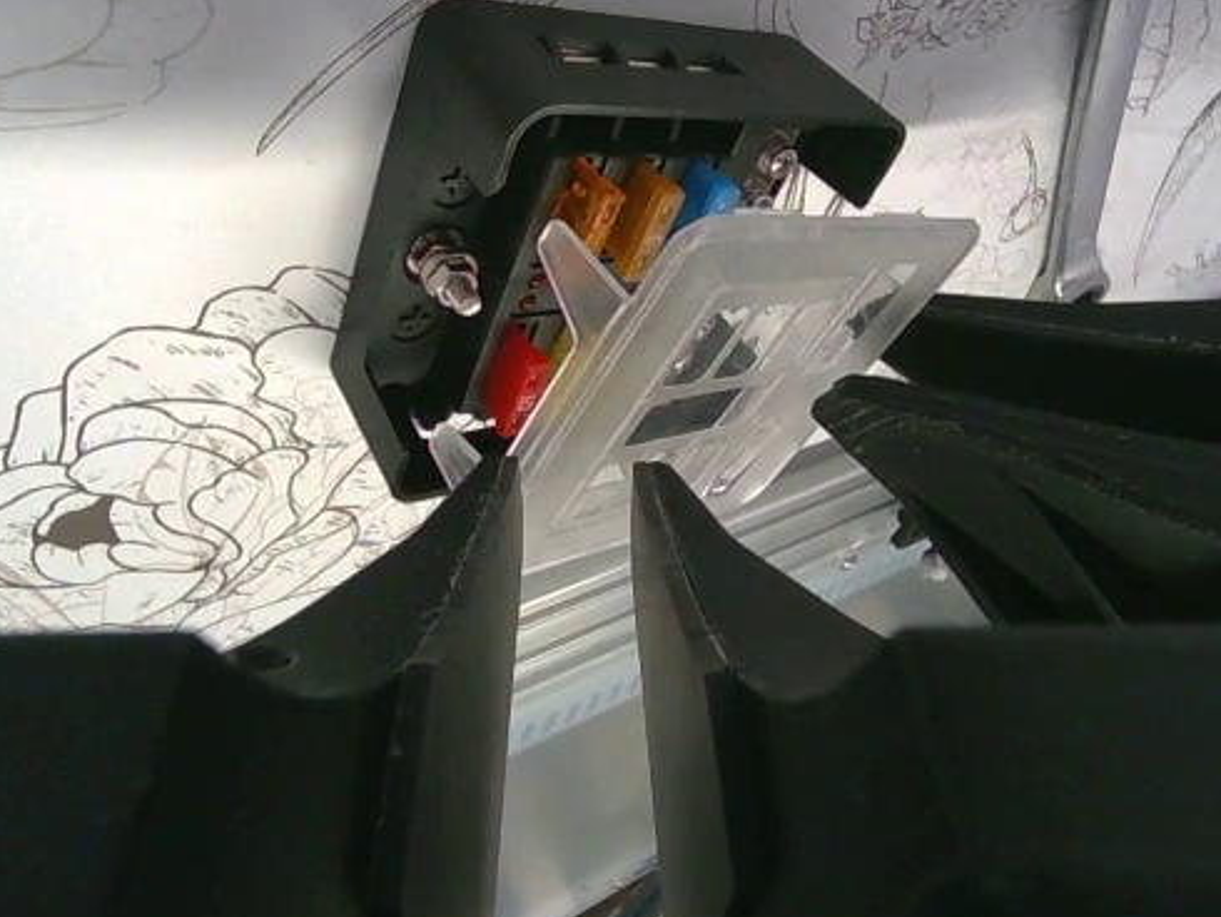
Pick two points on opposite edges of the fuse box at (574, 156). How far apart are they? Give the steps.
Actual size ≈ 9.4 cm
Opposite edges: (344, 314), (755, 33)
Size in pixels = √((755 - 344)² + (314 - 33)²) = 498 px
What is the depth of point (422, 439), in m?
0.192
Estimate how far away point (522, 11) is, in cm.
15.7
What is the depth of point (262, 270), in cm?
17.0
